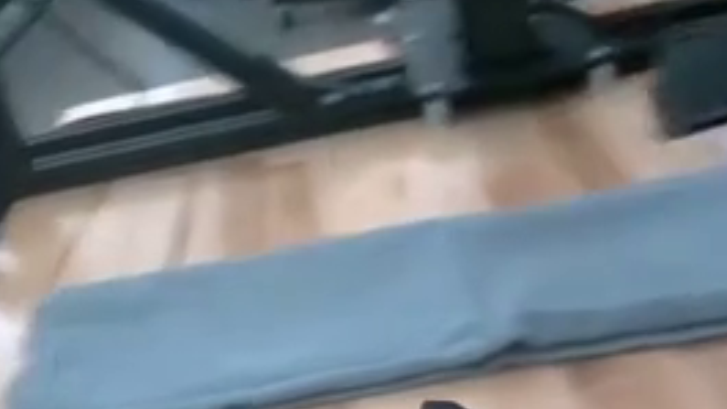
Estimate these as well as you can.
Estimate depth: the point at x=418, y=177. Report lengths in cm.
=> 55.1 cm
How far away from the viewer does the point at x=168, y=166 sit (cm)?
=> 63.2 cm
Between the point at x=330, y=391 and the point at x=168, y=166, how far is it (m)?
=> 0.304 m
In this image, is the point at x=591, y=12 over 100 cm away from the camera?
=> no
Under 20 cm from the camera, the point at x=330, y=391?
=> no
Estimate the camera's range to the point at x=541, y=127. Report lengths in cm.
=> 58.2 cm
